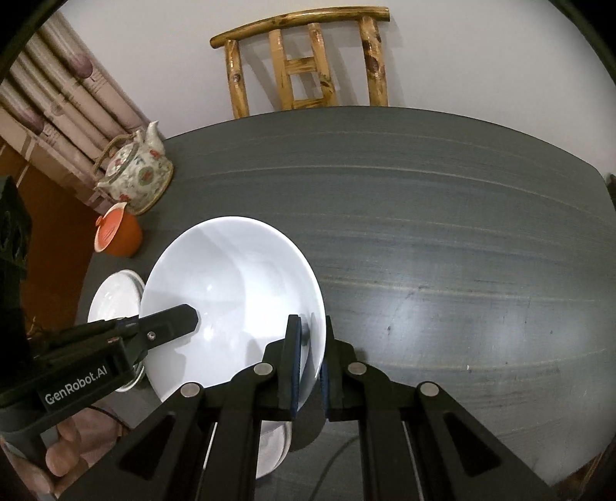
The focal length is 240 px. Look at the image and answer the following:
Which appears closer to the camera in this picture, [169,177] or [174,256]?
[174,256]

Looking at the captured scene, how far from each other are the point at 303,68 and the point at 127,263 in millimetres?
533

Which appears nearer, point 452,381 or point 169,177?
point 452,381

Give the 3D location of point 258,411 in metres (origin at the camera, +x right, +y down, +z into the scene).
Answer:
(-0.016, 0.048, 0.064)

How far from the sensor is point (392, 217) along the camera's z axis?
255 millimetres

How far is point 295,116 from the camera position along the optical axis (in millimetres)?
362

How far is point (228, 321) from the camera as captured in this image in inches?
5.71

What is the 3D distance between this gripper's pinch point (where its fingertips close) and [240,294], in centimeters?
4.8

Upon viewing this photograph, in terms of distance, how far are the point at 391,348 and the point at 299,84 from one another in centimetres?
63.8

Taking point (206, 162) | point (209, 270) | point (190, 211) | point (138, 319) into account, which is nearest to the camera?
point (138, 319)

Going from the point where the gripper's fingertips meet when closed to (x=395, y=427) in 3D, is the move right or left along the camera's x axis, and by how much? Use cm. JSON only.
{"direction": "right", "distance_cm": 2.2}

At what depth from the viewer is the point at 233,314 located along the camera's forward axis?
0.145 meters

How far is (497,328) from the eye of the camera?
182mm

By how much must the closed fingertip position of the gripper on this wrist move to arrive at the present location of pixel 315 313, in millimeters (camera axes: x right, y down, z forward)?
(3, -14, -30)

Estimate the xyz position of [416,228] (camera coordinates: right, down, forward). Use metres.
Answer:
(0.122, -0.036, 0.243)

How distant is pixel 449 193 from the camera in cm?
24.8

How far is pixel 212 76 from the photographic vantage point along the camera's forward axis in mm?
485

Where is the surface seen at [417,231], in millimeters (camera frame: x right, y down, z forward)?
(122, -33, 242)

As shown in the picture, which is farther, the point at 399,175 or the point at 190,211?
the point at 190,211

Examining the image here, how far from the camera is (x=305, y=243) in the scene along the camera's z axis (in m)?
0.267

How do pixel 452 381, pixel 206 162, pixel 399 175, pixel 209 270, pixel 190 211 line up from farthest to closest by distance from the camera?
pixel 206 162, pixel 190 211, pixel 399 175, pixel 452 381, pixel 209 270

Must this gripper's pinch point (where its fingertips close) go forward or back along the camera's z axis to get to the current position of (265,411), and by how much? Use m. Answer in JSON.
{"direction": "back", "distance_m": 0.064}

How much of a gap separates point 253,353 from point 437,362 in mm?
172

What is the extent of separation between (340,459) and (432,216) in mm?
282

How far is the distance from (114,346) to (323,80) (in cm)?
55.4

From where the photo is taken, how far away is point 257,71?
0.480 m

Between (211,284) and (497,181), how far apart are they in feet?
1.184
